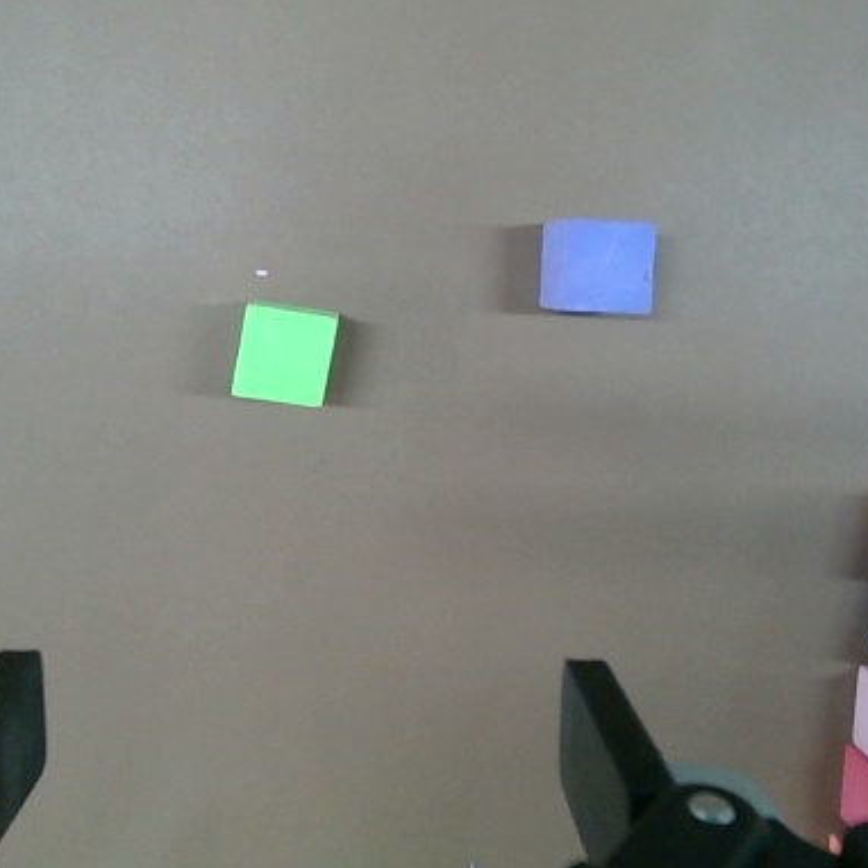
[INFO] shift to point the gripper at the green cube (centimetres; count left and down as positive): (+3.8, -3.4)
